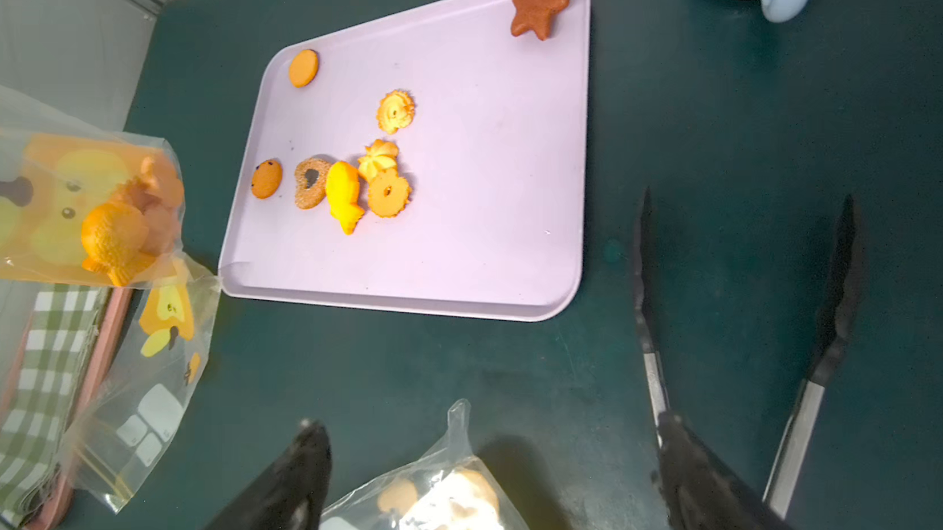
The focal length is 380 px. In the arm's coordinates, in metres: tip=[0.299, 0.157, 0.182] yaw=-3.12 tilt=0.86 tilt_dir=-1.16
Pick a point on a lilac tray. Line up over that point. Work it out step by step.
Lilac tray: pixel (492, 163)
Spot straight below the gripper: (601, 399)
Gap right in the picture ~ -0.072 m
Gap up in the picture ~ 0.165 m
Picture right, in the arm's axes = (cos(yaw), sin(yaw)) = (cos(-3.12), sin(-3.12)) = (-1.000, -0.022)
Picture up, in the arm's axes = (-sin(yaw), cos(yaw)) = (0.022, -1.000)
Move = gap right * picture right + gap up * picture up = -0.072 * (-1.000, -0.022) + 0.165 * (0.022, -1.000) = (0.076, -0.163) m
Target = tip + move = (0.299, 0.157) + (0.076, -0.163) = (0.375, -0.006) m
Length of the move = sqrt(0.076**2 + (-0.163)**2) = 0.180 m
Lined up before the move (within 0.02 m)? 0.180 >= 0.02, so no
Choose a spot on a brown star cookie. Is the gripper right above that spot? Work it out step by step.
Brown star cookie: pixel (537, 7)
Spot straight below the gripper: (601, 399)
Gap right in the picture ~ -0.026 m
Gap up in the picture ~ 0.283 m
Picture right, in the arm's axes = (cos(yaw), sin(yaw)) = (cos(-3.12), sin(-3.12)) = (-1.000, -0.022)
Picture up, in the arm's axes = (-sin(yaw), cos(yaw)) = (0.022, -1.000)
Move = gap right * picture right + gap up * picture up = -0.026 * (-1.000, -0.022) + 0.283 * (0.022, -1.000) = (0.032, -0.282) m
Target = tip + move = (0.299, 0.157) + (0.032, -0.282) = (0.331, -0.125) m
Length of the move = sqrt(0.032**2 + (-0.282)**2) = 0.284 m
Lined up (within 0.02 m)? 0.284 >= 0.02, so no
